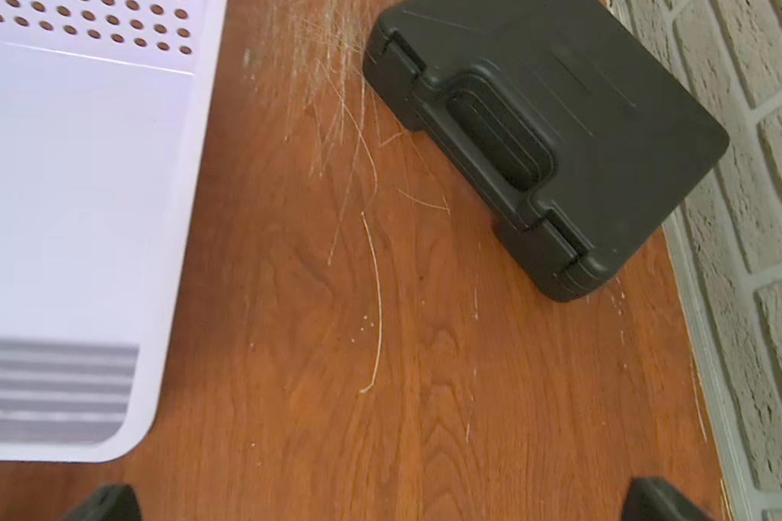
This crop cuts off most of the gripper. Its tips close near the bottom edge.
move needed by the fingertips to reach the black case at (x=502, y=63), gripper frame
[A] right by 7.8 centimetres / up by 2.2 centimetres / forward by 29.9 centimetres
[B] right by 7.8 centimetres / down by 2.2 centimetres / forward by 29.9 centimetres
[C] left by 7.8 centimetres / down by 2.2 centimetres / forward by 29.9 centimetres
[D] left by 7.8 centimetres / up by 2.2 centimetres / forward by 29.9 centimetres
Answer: A
